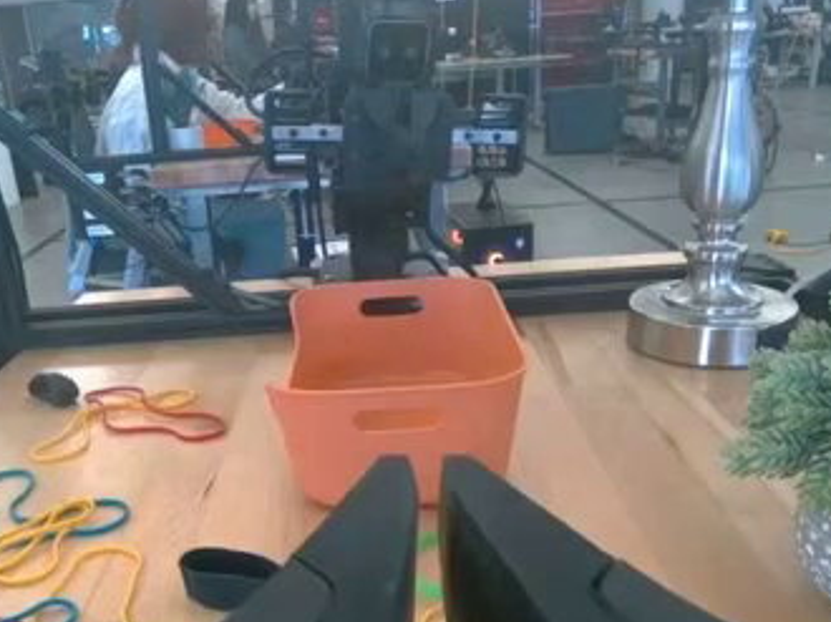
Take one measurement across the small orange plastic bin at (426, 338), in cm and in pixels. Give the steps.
True span ≈ 12.6 cm
Edges: (270, 394), (519, 388)
Span in the image = √((519 − 270)² + (394 − 388)²) = 249 px
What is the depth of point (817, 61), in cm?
405.2
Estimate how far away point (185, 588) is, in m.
0.393
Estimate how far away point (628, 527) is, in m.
0.430
